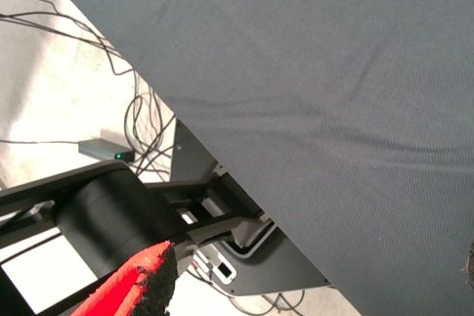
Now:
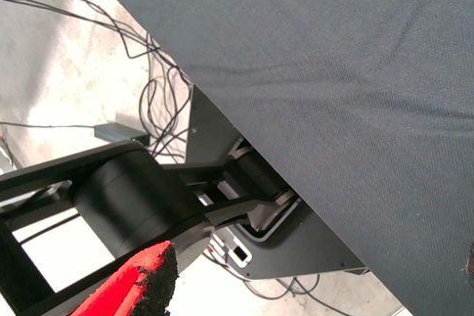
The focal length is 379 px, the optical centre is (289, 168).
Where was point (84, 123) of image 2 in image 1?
[68, 139]
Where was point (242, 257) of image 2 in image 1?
[227, 274]
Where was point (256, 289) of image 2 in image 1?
[241, 305]
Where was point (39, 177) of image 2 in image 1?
[22, 197]
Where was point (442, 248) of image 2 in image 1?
[402, 270]
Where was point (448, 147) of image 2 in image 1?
[404, 177]
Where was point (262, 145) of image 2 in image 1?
[237, 173]
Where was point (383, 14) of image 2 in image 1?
[345, 57]
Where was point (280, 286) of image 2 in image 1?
[265, 302]
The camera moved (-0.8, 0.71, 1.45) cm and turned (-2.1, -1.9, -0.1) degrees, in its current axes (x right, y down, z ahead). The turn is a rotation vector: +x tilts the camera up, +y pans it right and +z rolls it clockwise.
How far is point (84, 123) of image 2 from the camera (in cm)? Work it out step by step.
In image 1: (68, 139)
Lens distortion: small
With the camera's turn undone = (68, 139) rotated by (2.1, 1.9, 0.1) degrees = (84, 125)
Shift in y = 125 − 123 = 2 px, too small to triangulate
Depth ≈ 186.2 cm
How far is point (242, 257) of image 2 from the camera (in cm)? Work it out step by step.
In image 1: (227, 274)
Lens distortion: small
With the camera's turn undone = (227, 274) rotated by (2.1, 1.9, 0.1) degrees = (240, 259)
Shift in x = 240 − 242 = -2 px, too small to triangulate
Depth ≈ 101.9 cm
